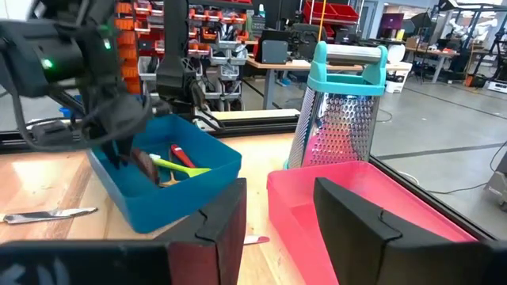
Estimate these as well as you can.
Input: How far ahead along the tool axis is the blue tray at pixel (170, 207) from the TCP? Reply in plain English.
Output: For the fingertips to be even with the blue tray at pixel (170, 207), the arm must advance 19.6 cm.
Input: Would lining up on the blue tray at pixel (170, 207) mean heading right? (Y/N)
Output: N
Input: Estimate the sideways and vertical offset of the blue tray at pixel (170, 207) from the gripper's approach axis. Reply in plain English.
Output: To line the gripper up with the blue tray at pixel (170, 207) in its own frame, it should move 12.5 cm left and 14.9 cm down.
